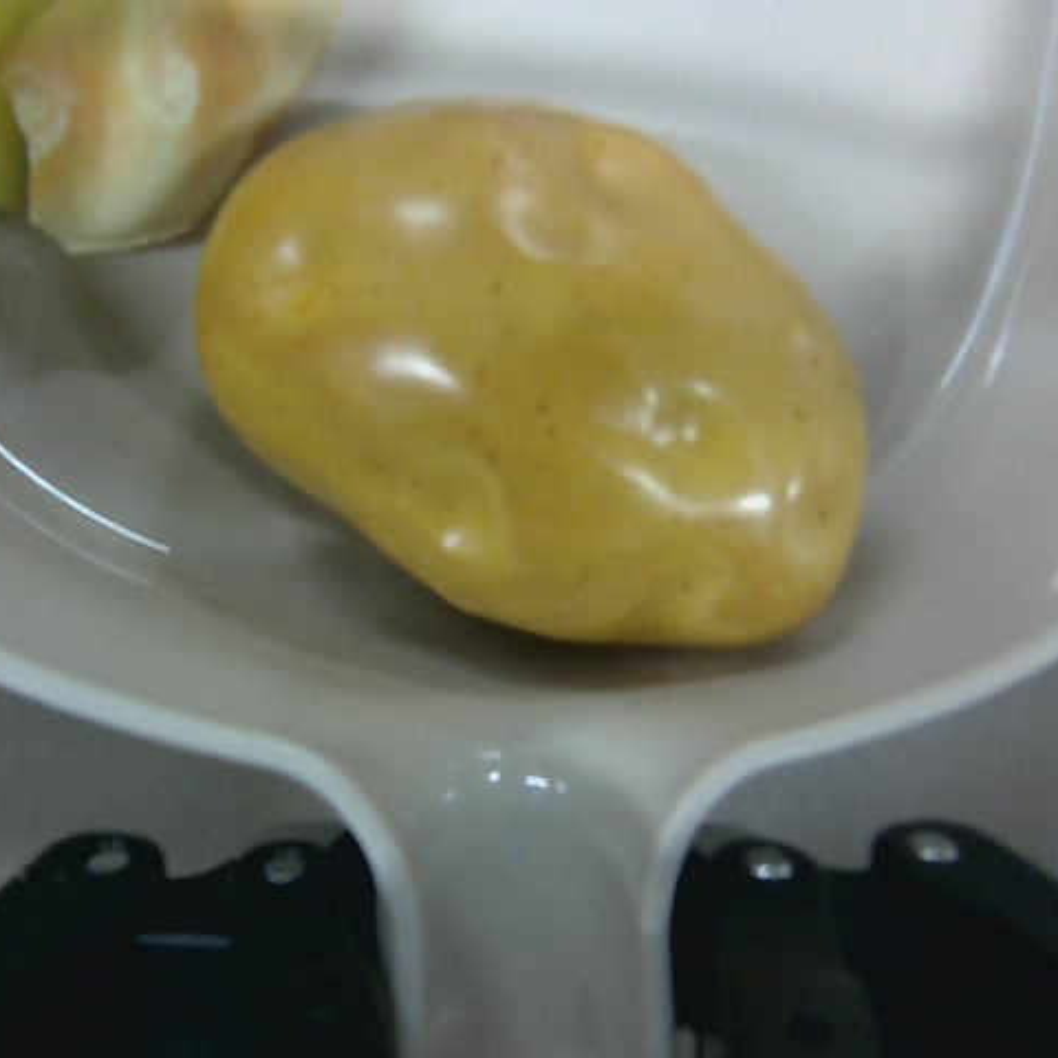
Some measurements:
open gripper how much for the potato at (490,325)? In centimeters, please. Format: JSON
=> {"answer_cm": 6.8}
